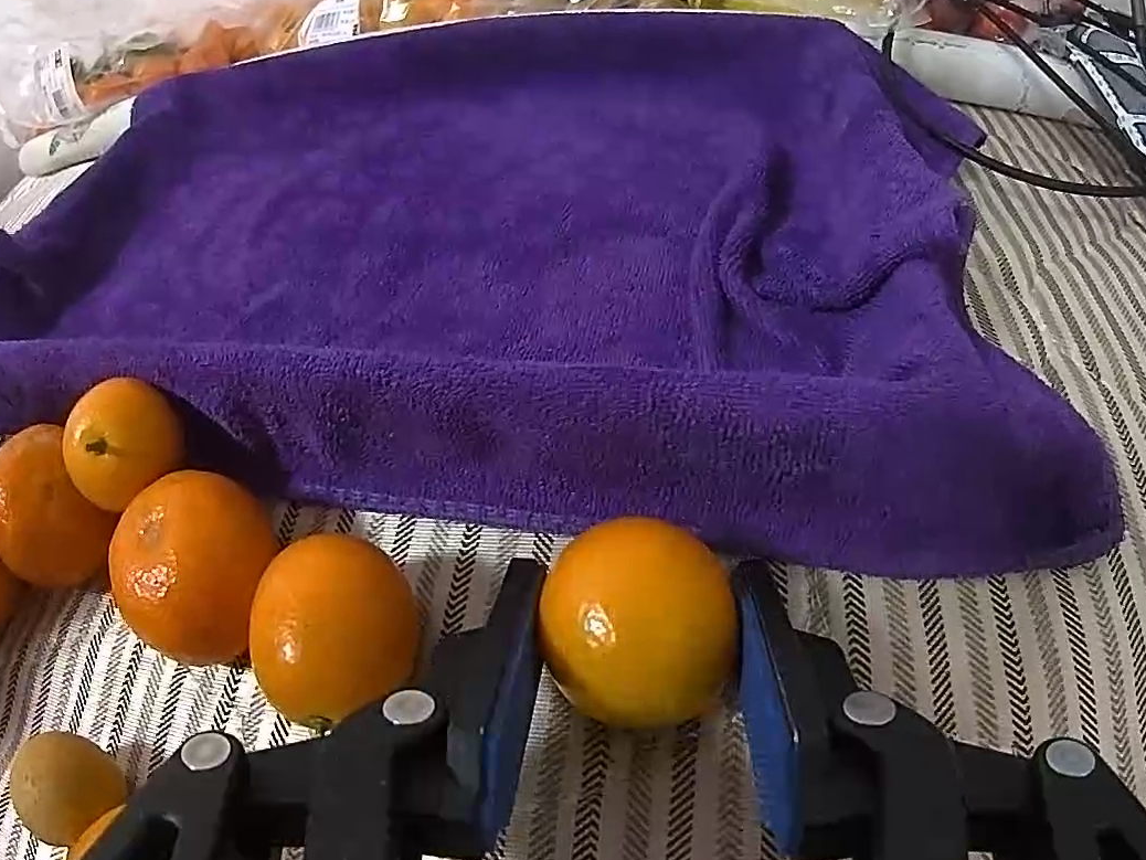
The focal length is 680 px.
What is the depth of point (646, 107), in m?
0.248
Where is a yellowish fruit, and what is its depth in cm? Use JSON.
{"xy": [124, 431], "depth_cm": 11.7}
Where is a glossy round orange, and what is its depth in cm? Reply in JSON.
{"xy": [638, 625], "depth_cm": 9.5}
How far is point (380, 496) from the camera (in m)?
0.141
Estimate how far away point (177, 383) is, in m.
0.129
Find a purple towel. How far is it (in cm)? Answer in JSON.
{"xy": [541, 272], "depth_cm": 18.6}
